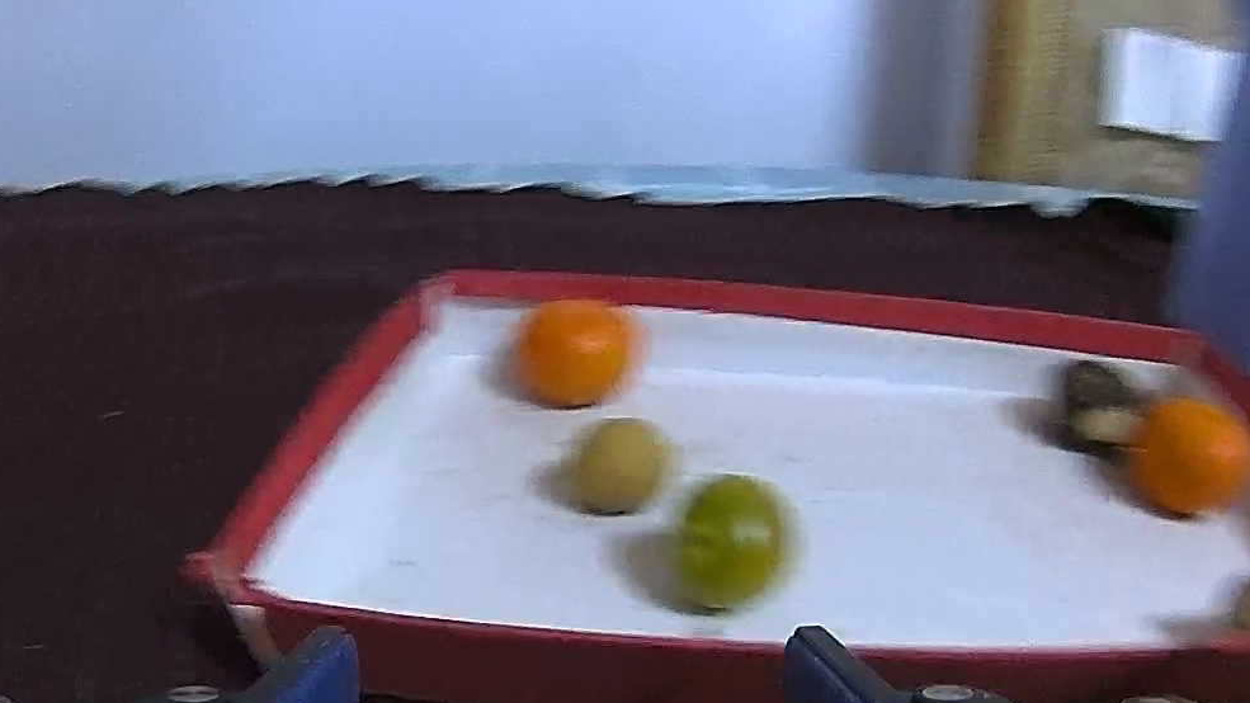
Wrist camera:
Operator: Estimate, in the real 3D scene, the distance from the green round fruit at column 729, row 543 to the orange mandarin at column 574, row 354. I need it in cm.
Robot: 11.4 cm
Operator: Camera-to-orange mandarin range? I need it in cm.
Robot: 32.4 cm
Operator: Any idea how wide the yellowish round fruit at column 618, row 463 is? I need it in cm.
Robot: 3.1 cm
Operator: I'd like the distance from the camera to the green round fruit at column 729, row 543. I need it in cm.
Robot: 23.0 cm
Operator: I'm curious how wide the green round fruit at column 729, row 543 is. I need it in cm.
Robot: 3.1 cm
